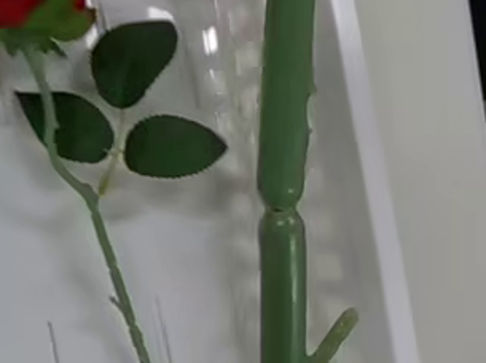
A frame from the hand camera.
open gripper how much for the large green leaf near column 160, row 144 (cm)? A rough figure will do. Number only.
3
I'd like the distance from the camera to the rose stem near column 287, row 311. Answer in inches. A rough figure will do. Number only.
3
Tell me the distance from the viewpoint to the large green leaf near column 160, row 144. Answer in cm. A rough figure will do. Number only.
32
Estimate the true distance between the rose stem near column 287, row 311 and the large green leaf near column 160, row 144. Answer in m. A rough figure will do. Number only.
0.25
